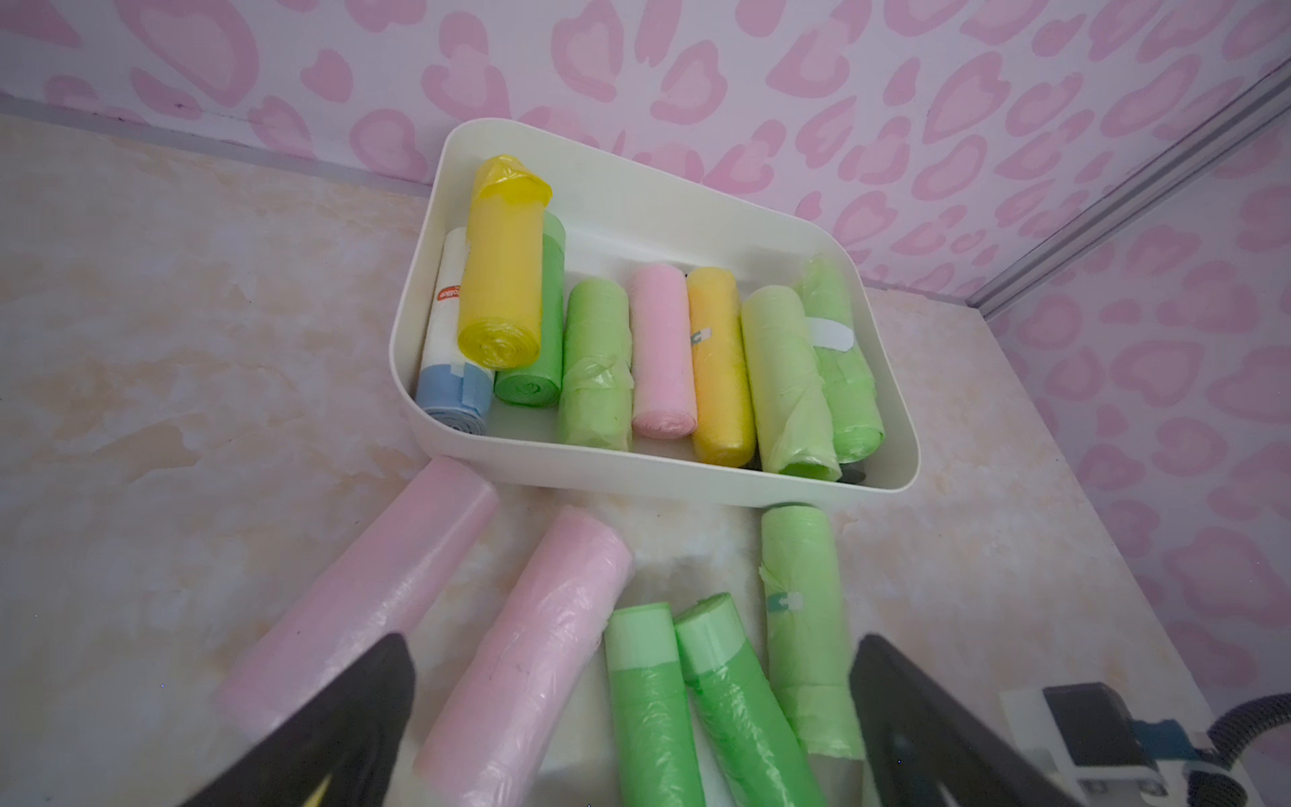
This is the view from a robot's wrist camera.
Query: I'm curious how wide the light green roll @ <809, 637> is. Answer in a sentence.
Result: Side to side, the width of the light green roll @ <809, 637> is about 4.8 centimeters.
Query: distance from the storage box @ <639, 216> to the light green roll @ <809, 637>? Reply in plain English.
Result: Straight-line distance, the storage box @ <639, 216> to the light green roll @ <809, 637>: 33.5 centimeters.
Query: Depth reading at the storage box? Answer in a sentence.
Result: From where the picture was taken, the storage box is about 40.8 centimeters away.
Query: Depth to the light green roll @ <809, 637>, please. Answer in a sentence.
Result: Relative to the camera, the light green roll @ <809, 637> sits at a depth of 27.2 centimeters.
